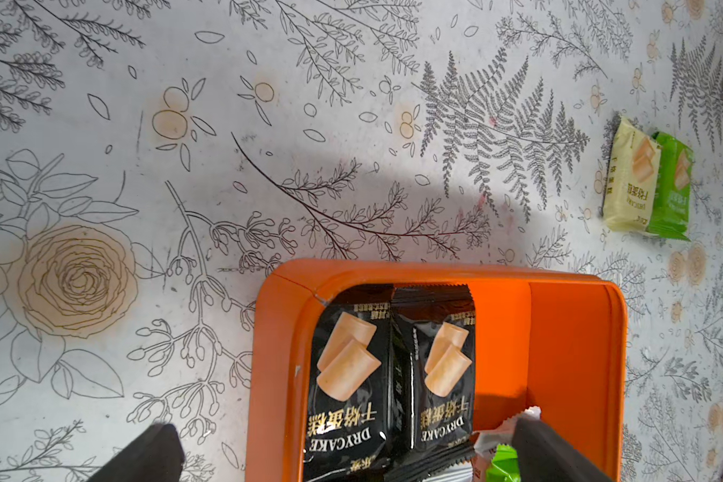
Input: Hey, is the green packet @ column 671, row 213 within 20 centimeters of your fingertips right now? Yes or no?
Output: No.
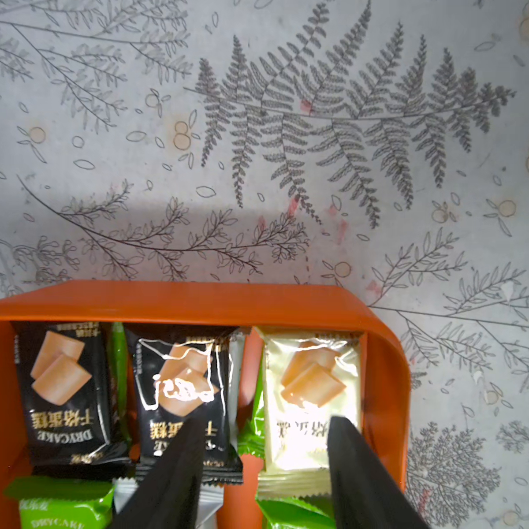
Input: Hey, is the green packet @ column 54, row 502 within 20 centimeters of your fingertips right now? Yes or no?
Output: Yes.
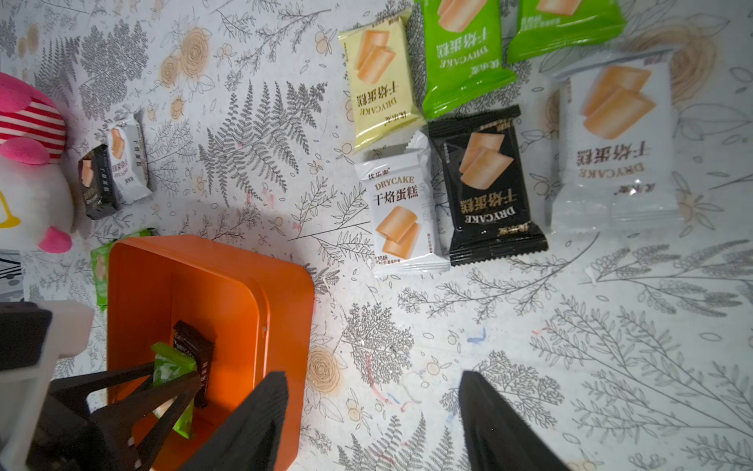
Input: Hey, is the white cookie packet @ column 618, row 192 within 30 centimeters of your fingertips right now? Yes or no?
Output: Yes.
